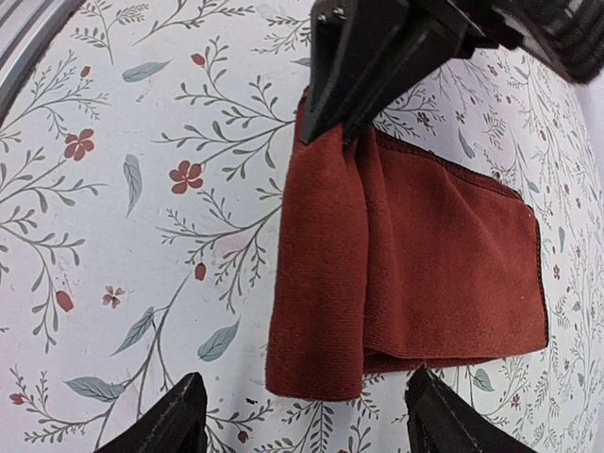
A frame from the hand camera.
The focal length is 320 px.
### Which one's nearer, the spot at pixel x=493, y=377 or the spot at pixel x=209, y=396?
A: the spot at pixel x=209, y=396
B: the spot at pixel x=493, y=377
A

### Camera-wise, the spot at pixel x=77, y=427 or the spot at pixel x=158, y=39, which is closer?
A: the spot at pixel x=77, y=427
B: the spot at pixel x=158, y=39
A

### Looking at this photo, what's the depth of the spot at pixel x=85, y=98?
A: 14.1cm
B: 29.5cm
A

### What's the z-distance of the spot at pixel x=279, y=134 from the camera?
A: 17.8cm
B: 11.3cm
A

